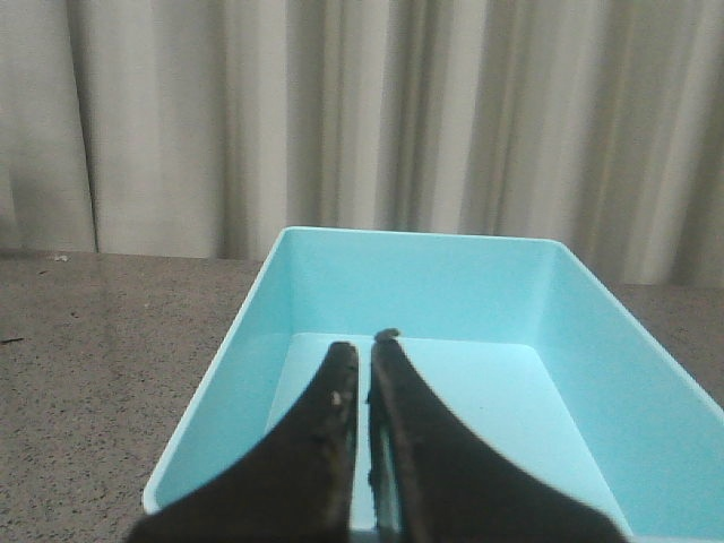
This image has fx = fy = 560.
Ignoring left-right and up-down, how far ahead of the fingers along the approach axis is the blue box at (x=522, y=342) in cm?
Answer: 34.1 cm
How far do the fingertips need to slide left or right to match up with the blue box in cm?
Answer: right 14.8 cm
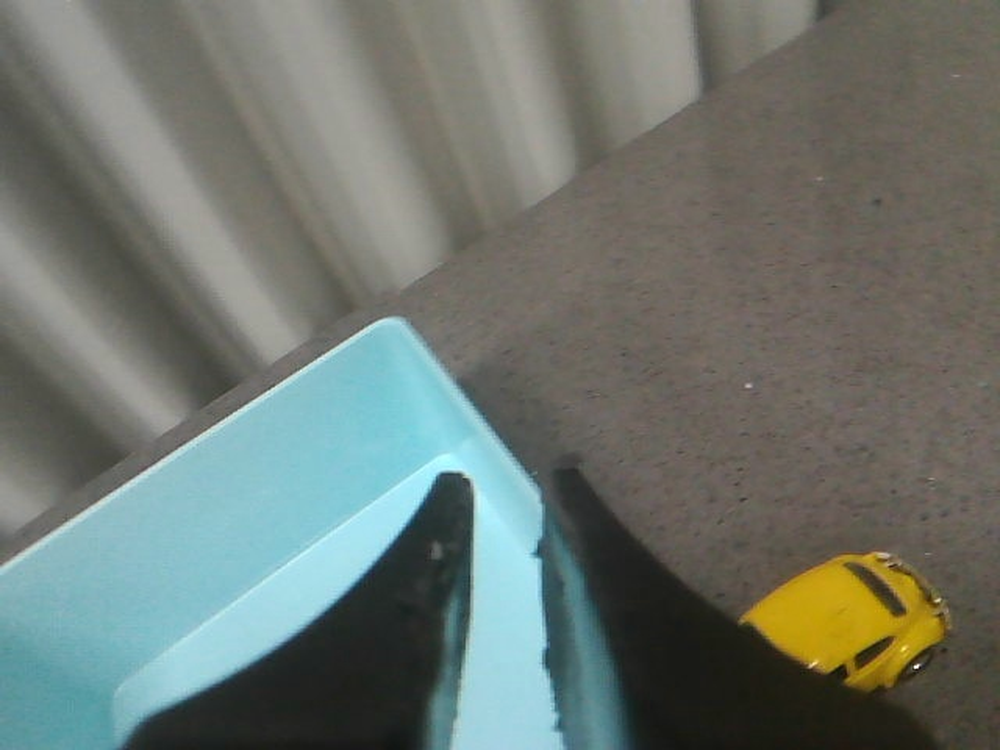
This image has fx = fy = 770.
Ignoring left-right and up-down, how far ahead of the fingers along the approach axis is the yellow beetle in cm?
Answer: 12.9 cm
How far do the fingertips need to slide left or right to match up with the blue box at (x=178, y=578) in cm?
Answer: left 16.3 cm
